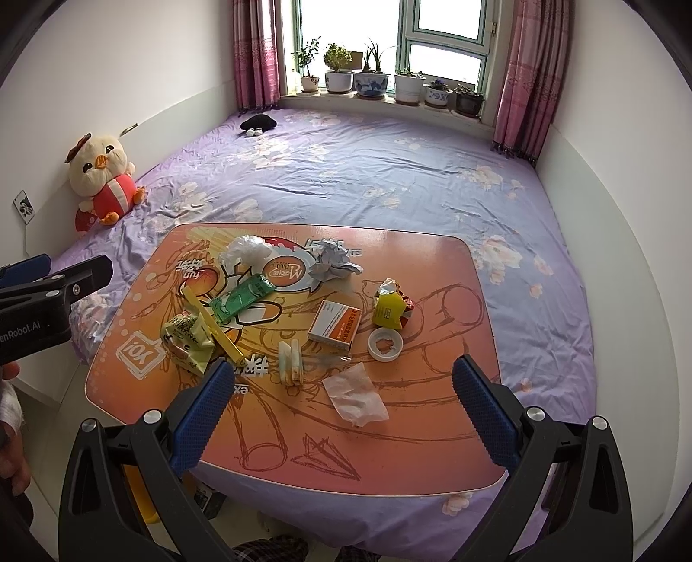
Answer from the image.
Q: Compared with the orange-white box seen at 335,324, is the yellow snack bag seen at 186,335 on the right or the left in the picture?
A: Left.
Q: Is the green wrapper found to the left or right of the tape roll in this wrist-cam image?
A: Left.
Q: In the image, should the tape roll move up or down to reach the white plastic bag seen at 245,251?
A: Up.
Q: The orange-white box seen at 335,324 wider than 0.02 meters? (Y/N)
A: Y.
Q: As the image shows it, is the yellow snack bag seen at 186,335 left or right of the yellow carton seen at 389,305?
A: Left.
